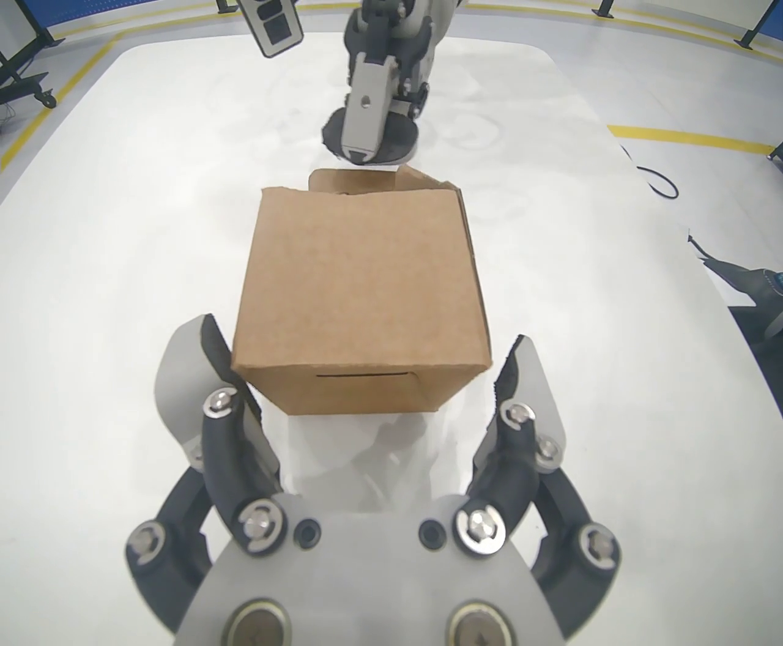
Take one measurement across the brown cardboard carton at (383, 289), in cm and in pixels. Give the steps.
Real size: about 8.1 cm
Edges: (242, 294), (480, 287)
Size in pixels = sqrt((480 - 242)^2 + (294 - 287)^2) = 238 px
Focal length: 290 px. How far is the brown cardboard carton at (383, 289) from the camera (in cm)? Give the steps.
Depth = focal length * real size / size in pixels = 290 * 8.1 / 238 = 9.9 cm
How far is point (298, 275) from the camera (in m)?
0.102
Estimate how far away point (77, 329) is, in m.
0.174
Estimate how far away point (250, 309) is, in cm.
9.4
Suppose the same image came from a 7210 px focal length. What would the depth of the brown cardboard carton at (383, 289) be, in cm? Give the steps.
Depth = focal length * real size / size in pixels = 7210 * 8.1 / 238 = 245.4 cm
